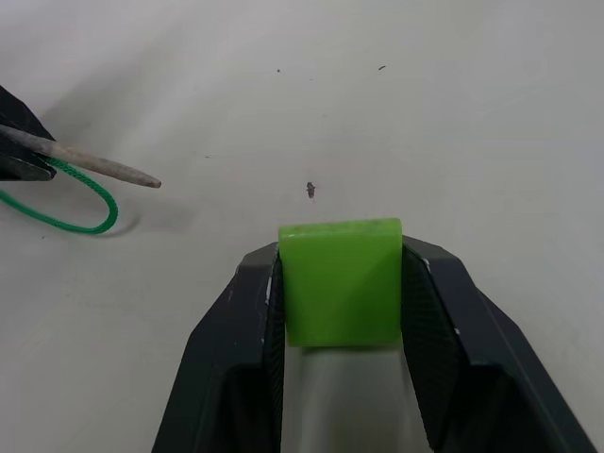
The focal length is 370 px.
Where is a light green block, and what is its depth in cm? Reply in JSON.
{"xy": [341, 266], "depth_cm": 8.7}
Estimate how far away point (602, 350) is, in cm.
8.5
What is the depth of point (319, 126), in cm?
15.0
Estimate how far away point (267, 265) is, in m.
0.081
